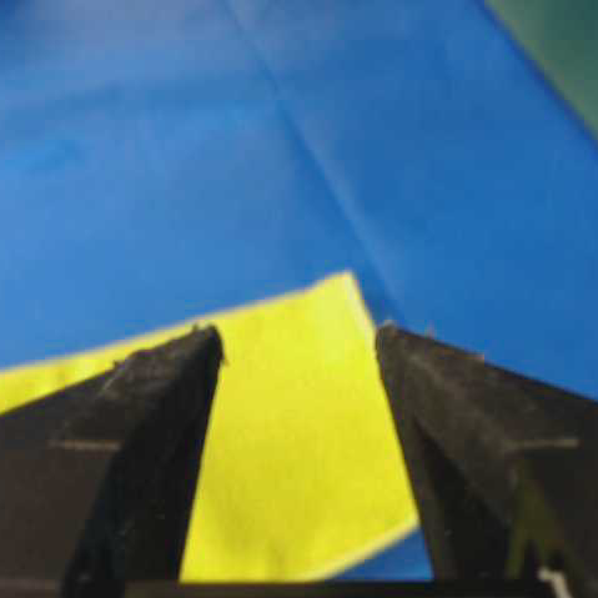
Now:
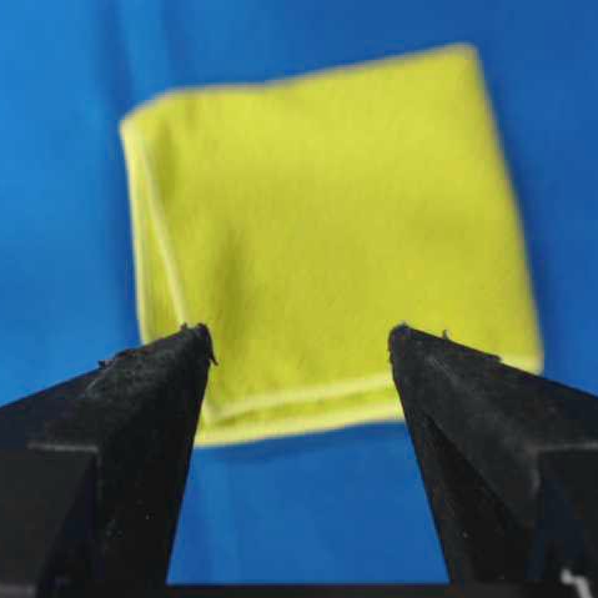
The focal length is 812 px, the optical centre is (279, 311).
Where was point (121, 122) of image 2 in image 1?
out of view
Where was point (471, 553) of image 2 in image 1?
on the gripper
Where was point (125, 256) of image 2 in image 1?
out of view
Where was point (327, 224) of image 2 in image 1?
hidden
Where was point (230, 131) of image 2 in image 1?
out of view
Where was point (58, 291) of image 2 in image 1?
out of view
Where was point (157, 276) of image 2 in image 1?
out of view
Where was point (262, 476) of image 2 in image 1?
out of view
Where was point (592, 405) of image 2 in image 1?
on the gripper
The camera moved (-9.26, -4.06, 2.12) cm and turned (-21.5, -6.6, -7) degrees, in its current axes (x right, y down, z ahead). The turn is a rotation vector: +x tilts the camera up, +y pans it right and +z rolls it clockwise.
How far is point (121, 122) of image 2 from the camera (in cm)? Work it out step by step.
Match in image 1: out of view, so can't triangulate
Depth ≈ 37.6 cm
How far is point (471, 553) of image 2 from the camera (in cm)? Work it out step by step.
Match in image 1: it moves with the camera, so can't triangulate
Depth ≈ 12.0 cm
